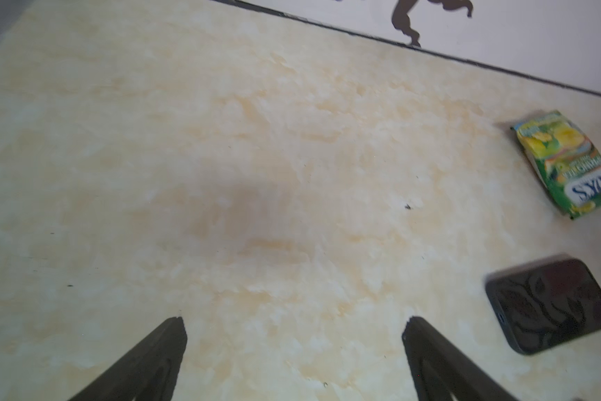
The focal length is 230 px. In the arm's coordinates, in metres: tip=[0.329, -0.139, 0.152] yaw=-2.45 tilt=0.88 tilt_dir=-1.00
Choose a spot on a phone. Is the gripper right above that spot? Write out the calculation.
Phone: at (550, 303)
Where the gripper would land: (268, 318)
Offset right in the image ≈ 0.328 m
Offset up in the image ≈ 0.010 m
Image right, in the arm's axes = (cos(yaw), sin(yaw)) = (cos(-2.45), sin(-2.45)) = (-0.770, -0.638)
Image up, in the arm's axes = (-sin(yaw), cos(yaw)) = (0.638, -0.770)
Move = offset right × image right + offset up × image up = 0.328 × (-0.770, -0.638) + 0.010 × (0.638, -0.770) = (-0.246, -0.217) m
Target = tip + move = (0.329, -0.139) + (-0.246, -0.217) = (0.083, -0.356) m
Distance to move = √((-0.246)² + (-0.217)²) = 0.328 m
Lined up (within 0.02 m)? 0.328 ≥ 0.02, so no
